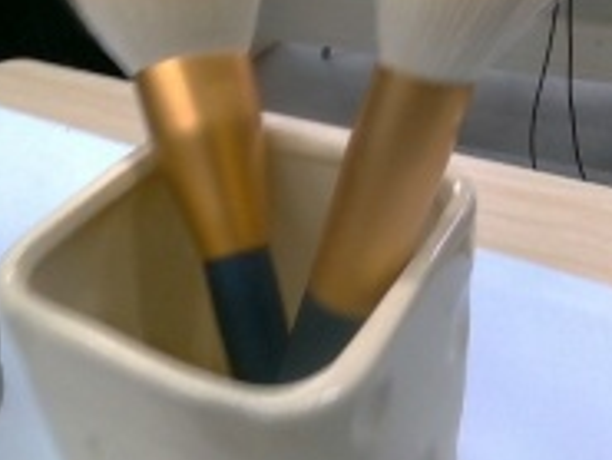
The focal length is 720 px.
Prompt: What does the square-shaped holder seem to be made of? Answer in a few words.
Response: Glazed ceramic

Prompt: Determine whether the cream ceramic cup at (272, 435) is positioned farther from the camera than the surface at (560, 91).
Response: Nope

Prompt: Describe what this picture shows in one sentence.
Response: Two brushes with pale bristles, gold-coloured collars and dark handles stand in a cream, square-shaped holder on a light surface.

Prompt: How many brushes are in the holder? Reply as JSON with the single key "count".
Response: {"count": 2}

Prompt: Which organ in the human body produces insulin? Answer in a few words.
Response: The pancreas

